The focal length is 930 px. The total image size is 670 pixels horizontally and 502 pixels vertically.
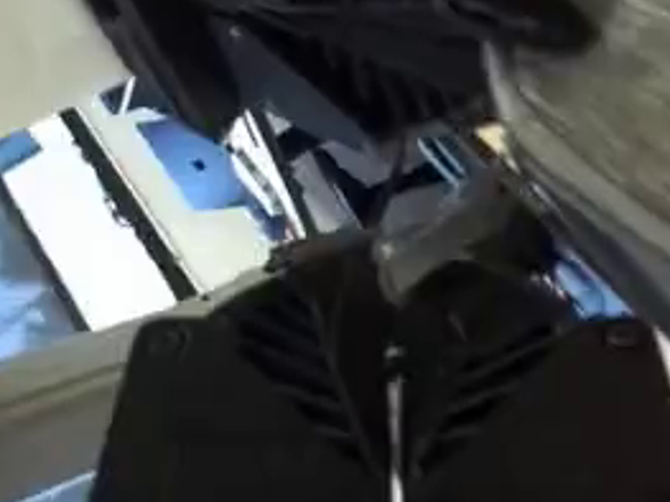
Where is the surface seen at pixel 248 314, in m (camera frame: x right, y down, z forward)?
(-0.014, 0.010, 0.155)

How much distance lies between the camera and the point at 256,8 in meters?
0.222

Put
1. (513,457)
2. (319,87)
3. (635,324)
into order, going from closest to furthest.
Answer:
1. (513,457)
2. (635,324)
3. (319,87)

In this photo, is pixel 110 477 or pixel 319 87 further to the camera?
pixel 319 87

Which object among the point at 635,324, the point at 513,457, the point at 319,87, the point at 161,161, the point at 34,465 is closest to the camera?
the point at 513,457

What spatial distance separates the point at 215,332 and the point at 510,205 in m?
0.376

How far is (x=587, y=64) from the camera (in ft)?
0.578

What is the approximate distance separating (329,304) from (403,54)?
80mm

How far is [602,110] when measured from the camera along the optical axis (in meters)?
0.169

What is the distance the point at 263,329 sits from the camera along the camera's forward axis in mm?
152

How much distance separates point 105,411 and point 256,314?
28.9cm

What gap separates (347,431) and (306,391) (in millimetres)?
11

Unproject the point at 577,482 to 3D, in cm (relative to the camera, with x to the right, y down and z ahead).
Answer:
(3.1, 2.9, 11.8)

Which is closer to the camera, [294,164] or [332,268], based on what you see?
[332,268]

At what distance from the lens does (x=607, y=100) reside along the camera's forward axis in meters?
0.169

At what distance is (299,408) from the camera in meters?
0.134

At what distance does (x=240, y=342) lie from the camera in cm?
14.8

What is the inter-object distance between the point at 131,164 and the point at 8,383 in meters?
2.315

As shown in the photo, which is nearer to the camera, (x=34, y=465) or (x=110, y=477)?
(x=110, y=477)

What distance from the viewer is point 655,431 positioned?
0.408ft

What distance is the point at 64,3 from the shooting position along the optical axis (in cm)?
24.2

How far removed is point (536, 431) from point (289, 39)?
0.136 meters

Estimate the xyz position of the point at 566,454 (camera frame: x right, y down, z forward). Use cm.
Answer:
(3.0, 2.7, 12.2)
